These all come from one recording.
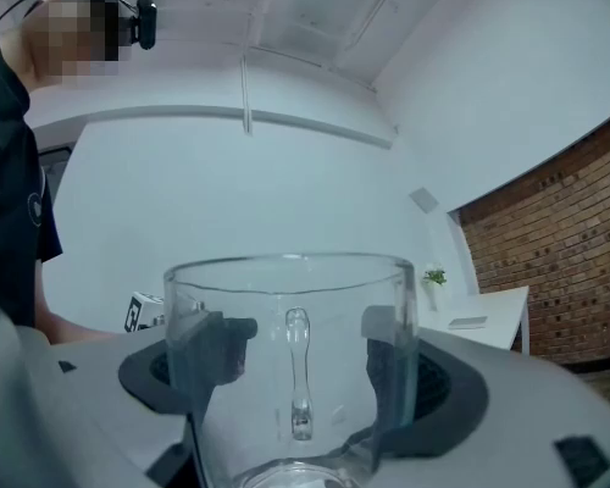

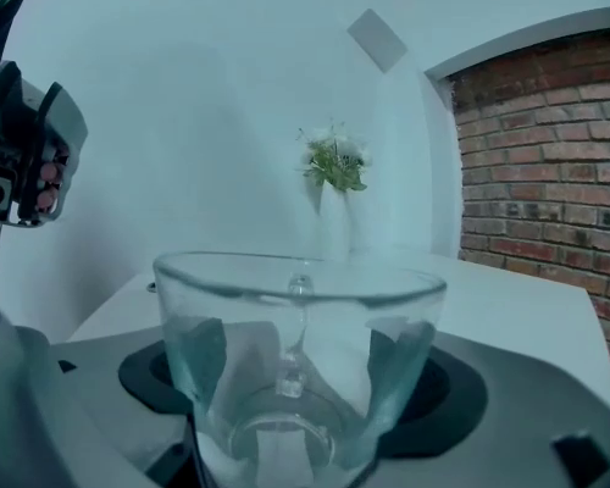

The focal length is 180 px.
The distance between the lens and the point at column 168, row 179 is 34.5 cm.
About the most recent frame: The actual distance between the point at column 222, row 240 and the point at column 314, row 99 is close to 47.6 cm.
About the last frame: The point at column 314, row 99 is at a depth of 44.4 cm.
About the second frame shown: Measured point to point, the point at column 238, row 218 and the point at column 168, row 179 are 19.1 cm apart.
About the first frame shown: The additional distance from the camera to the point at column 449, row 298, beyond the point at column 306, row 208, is 27.4 cm.
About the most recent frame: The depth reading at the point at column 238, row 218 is 43.1 cm.
